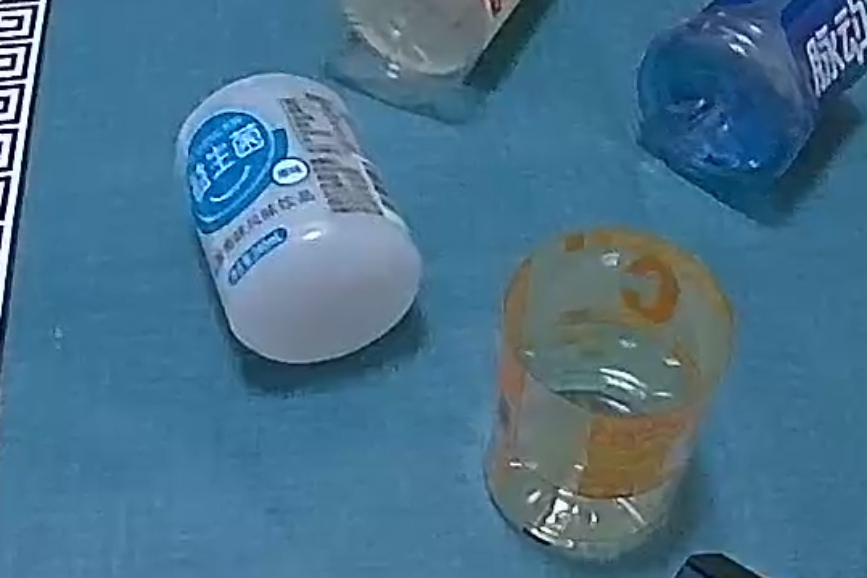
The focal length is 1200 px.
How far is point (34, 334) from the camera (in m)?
0.392
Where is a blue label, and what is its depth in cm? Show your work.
Location: (237, 148)
Endpoints: (190, 199), (265, 124)
Span in pixels = sqrt((265 - 190)^2 + (199 - 124)^2) = 106 px
Real span: about 3.3 cm
Distance = focal length * real span / span in pixels = 1200 * 3.3 / 106 = 37.4 cm
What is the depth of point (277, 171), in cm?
35.2
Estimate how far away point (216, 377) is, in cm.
38.1
